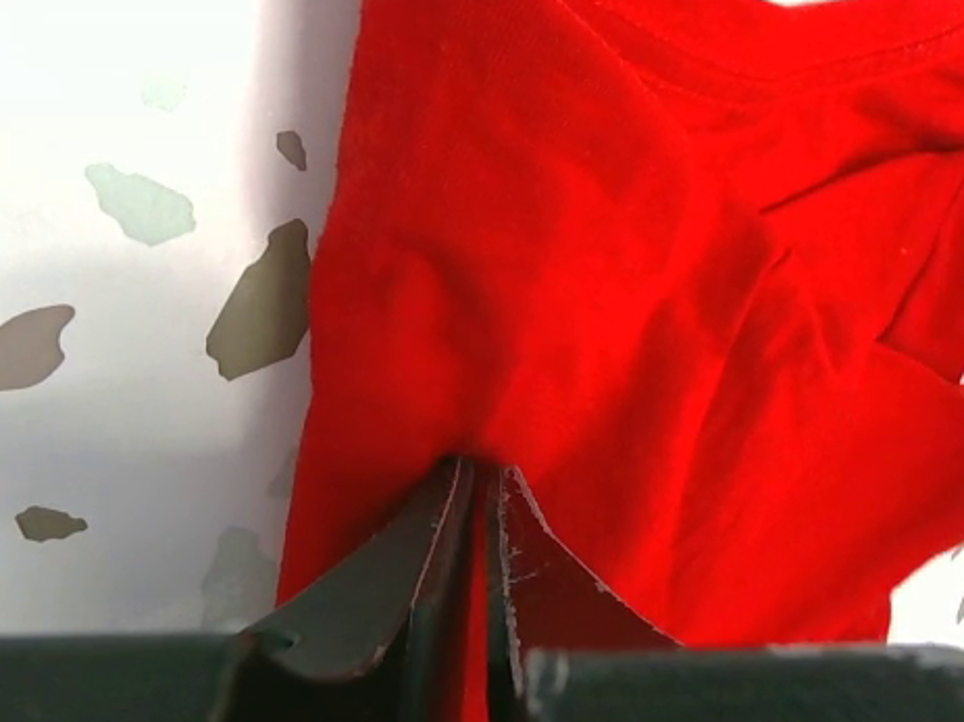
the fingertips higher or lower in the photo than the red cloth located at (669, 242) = Lower
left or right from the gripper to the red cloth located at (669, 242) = Right
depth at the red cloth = 6 inches
